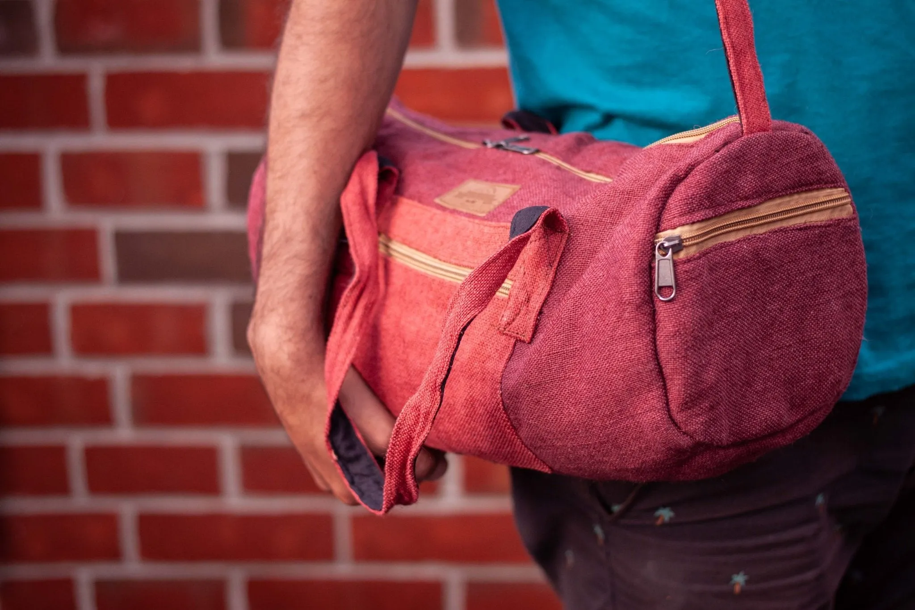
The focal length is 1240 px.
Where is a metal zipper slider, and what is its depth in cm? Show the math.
Location: (666, 266)
Edges: (662, 300), (669, 237)
Span in the image = sqrt((669 - 662)^2 + (300 - 237)^2) = 63 px
True span ≈ 3.4 cm
Depth = focal length * true span / span in the image = 1240 * 3.4 / 63 = 66.9 cm
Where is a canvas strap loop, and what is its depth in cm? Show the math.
Location: (455, 322)
Edges: (351, 489), (546, 209)
Span in the image = sqrt((546 - 351)^2 + (489 - 209)^2) = 341 px
True span ≈ 19.8 cm
Depth = focal length * true span / span in the image = 1240 * 19.8 / 341 = 72.0 cm
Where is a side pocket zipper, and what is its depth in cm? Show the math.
Location: (742, 227)
Edges: (654, 262), (846, 190)
Span in the image = sqrt((846 - 654)^2 + (262 - 190)^2) = 205 px
True span ≈ 11.3 cm
Depth = focal length * true span / span in the image = 1240 * 11.3 / 205 = 68.4 cm
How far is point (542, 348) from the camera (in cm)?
69.5
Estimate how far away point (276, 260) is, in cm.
82.3
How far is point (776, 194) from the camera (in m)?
0.687
